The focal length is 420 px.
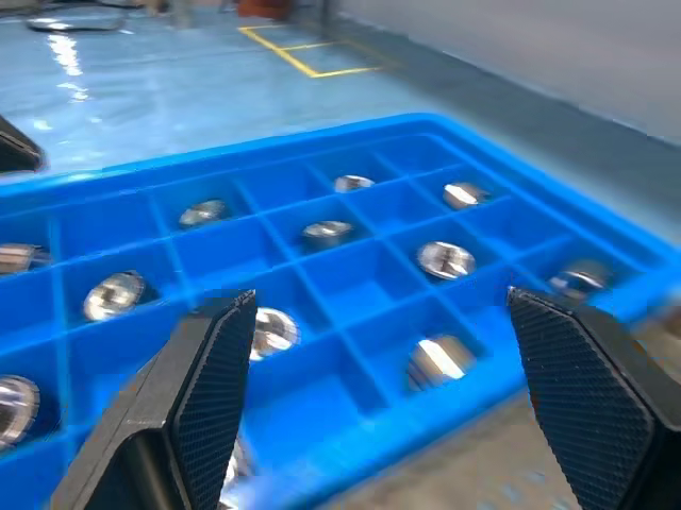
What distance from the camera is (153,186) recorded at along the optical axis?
270 millimetres

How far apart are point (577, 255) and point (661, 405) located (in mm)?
224

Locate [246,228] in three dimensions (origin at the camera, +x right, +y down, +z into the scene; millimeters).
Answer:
(-53, -15, 262)

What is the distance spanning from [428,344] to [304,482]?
101 mm

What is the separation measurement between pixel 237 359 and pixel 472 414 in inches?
4.16

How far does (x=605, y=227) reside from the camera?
24.5cm

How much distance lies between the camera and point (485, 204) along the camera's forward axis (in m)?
0.281

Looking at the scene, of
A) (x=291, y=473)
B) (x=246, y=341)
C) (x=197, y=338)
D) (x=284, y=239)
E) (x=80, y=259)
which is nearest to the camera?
(x=197, y=338)

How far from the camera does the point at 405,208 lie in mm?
314

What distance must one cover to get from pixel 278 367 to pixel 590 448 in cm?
14.6

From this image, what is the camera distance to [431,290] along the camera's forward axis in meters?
0.225

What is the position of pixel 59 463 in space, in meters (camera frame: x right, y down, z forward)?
(-0.102, 0.079, 0.156)

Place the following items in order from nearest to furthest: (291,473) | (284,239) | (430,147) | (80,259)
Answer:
(291,473), (80,259), (284,239), (430,147)

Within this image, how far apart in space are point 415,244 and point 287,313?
93mm

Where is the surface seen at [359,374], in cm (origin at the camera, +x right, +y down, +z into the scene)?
(1.3, 5.8, 20.1)

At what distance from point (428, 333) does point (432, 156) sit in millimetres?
170

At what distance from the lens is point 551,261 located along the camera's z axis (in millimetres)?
262

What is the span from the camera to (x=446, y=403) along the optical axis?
0.151 m

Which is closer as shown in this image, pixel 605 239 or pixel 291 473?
pixel 291 473

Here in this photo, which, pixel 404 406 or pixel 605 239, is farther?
pixel 605 239

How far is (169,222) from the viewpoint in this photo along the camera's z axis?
0.285 m

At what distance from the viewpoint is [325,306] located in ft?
0.726

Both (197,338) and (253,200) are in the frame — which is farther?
(253,200)
